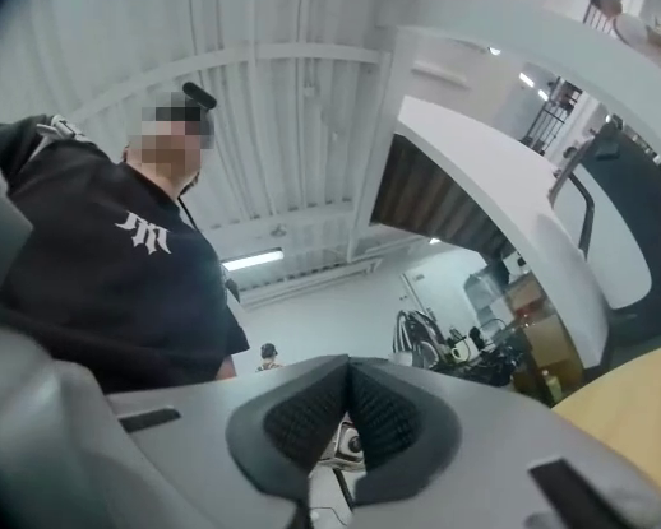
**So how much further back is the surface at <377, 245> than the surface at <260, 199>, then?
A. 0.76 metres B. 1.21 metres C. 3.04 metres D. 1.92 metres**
B.

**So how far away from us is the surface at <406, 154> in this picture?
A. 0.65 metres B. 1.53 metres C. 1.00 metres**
B.

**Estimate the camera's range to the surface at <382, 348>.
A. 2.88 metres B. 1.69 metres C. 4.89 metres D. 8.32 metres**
A.

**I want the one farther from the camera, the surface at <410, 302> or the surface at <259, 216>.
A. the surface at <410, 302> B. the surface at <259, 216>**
A.

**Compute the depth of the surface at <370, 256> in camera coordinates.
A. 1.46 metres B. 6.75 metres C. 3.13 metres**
C.

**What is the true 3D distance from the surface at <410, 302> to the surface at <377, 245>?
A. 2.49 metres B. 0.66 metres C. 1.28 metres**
C.

